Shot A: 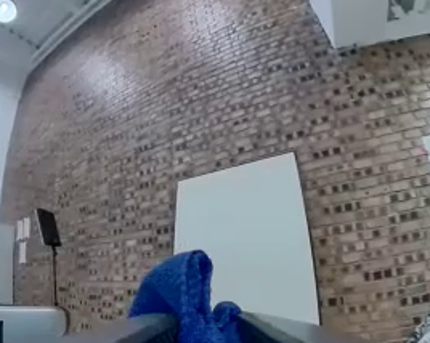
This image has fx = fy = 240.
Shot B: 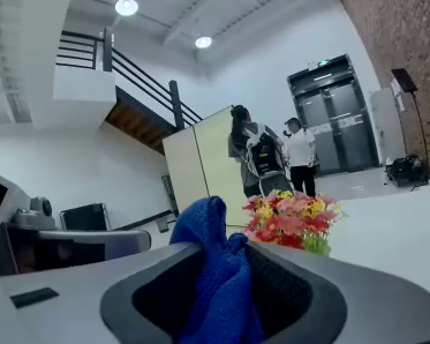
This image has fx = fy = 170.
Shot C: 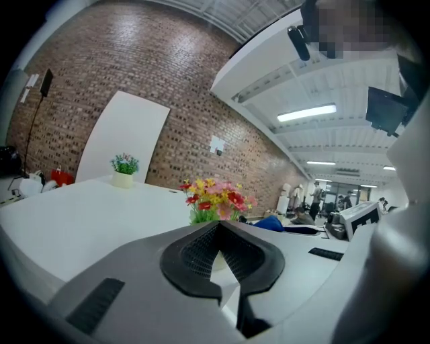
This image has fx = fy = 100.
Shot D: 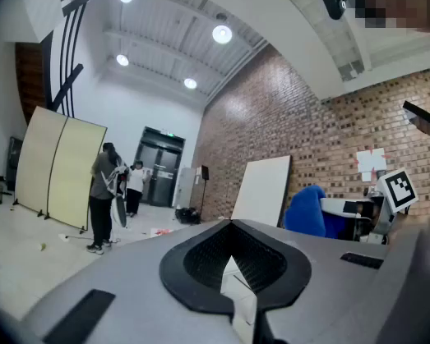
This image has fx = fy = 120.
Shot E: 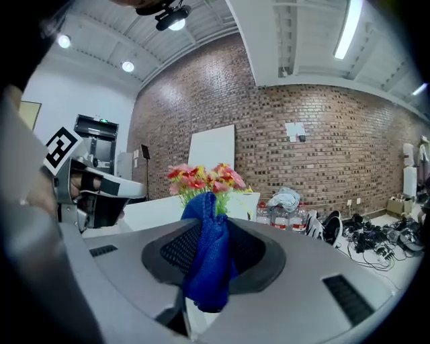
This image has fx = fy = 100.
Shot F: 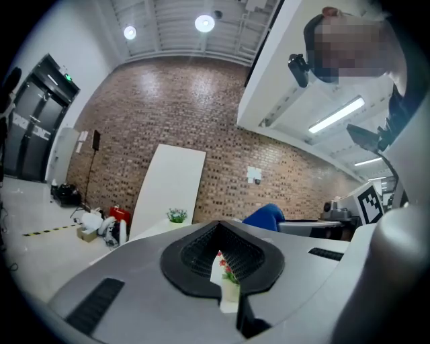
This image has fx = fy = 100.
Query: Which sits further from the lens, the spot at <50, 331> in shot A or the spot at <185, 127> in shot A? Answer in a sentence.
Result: Of the two, the spot at <185, 127> in shot A and the spot at <50, 331> in shot A, the farther is the spot at <185, 127> in shot A.
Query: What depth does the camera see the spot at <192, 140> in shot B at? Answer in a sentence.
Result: The spot at <192, 140> in shot B is at a depth of 9.9 feet.
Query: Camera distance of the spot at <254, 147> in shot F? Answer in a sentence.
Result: The depth of the spot at <254, 147> in shot F is 6.6 feet.
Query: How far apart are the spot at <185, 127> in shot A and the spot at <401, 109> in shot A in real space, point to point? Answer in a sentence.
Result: Going straight from the spot at <185, 127> in shot A to the spot at <401, 109> in shot A covers 5.3 feet.
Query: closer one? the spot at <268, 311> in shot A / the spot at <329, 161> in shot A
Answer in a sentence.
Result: Looking at the spot at <268, 311> in shot A and the spot at <329, 161> in shot A, the camera sits closer to the spot at <268, 311> in shot A.
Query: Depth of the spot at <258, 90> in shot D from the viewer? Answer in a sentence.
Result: The spot at <258, 90> in shot D lies at roughly 8.1 feet from the camera.
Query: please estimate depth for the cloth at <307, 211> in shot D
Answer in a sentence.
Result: The estimated depth of the cloth at <307, 211> in shot D from the camera is 0.6 feet.
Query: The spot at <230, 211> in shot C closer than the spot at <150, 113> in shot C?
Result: yes
